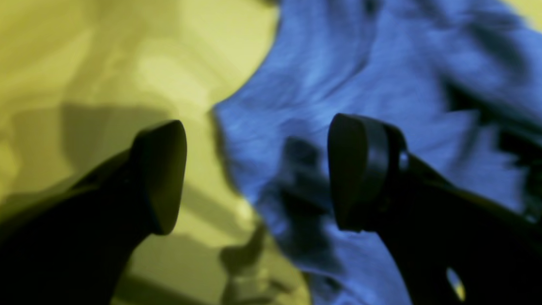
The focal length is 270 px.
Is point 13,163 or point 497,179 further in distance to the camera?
point 497,179

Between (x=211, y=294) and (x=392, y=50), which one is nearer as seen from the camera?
(x=211, y=294)

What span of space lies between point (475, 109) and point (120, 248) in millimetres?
217

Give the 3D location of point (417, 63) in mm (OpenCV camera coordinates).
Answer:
(97, -59, 181)

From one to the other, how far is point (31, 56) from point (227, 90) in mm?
86

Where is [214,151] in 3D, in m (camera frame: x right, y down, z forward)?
(-0.028, -0.001, 0.132)

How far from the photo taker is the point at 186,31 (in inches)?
5.38

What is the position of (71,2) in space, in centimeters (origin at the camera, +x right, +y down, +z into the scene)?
(-9.2, -6.9, 12.0)

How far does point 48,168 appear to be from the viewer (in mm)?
108

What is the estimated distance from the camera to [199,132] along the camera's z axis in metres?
0.131

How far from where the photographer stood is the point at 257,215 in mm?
134

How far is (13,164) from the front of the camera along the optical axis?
10.4 cm

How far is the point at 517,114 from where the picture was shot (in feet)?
0.551

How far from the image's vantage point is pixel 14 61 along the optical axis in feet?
0.360

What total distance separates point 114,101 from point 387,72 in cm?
15.6

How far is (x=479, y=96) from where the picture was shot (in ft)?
0.579

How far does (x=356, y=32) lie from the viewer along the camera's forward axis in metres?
0.164

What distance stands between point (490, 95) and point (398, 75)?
5.9cm

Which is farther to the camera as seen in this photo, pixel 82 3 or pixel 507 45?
pixel 507 45

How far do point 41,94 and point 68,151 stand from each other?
27 mm

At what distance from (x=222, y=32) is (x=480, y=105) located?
0.172 m
